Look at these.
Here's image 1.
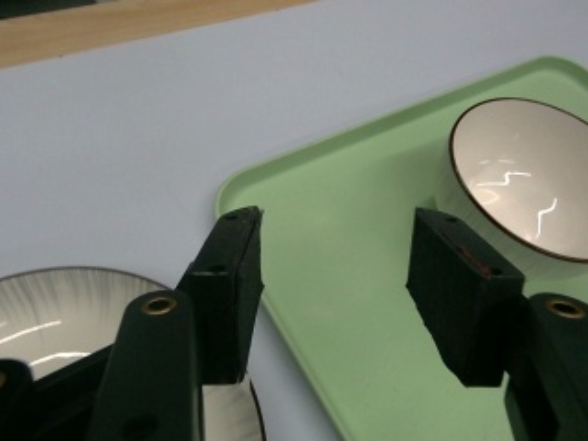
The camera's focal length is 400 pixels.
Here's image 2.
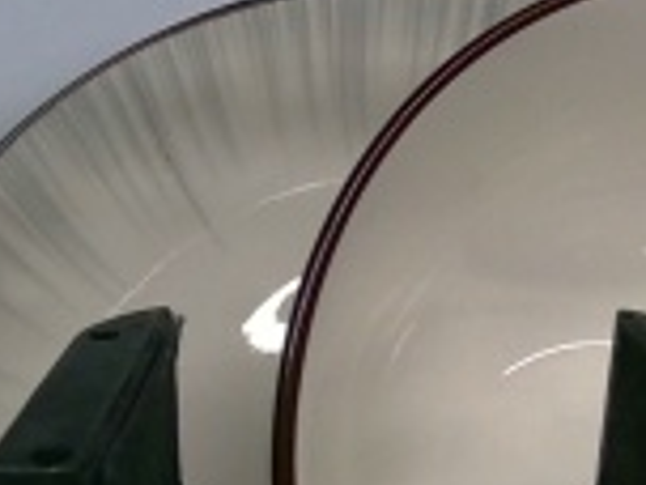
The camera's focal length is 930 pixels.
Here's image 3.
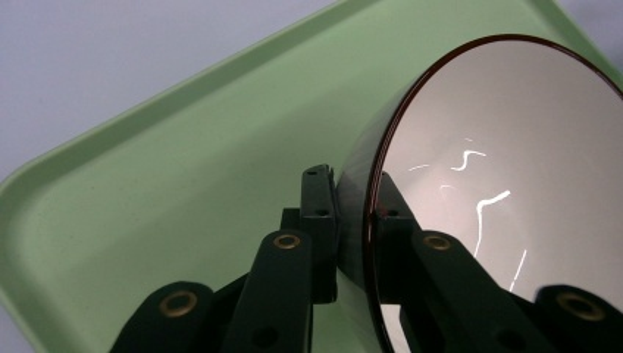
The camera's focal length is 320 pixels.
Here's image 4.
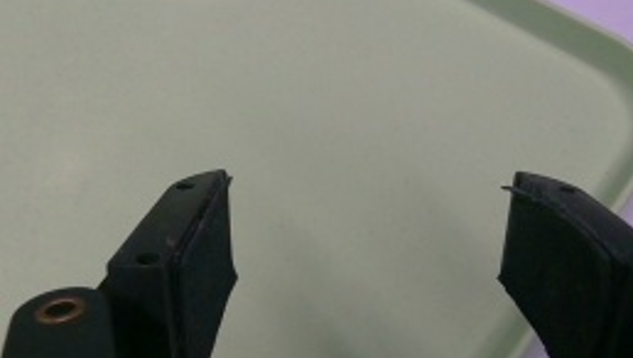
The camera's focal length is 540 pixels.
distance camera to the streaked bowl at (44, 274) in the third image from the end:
14.7 cm.
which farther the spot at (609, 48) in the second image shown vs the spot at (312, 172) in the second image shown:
The spot at (312, 172) in the second image shown.
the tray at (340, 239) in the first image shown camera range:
33.9 cm.
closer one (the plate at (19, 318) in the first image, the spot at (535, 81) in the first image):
The plate at (19, 318) in the first image.
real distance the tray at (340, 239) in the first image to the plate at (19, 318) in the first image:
22.8 cm.
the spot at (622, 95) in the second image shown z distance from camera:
12.8 cm.
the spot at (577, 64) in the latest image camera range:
19.7 cm.
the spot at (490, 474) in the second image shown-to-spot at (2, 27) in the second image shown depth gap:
2.7 cm.
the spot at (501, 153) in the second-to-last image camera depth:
17.3 cm.
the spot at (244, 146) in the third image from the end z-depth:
16.3 cm.
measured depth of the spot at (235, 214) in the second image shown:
16.4 cm.
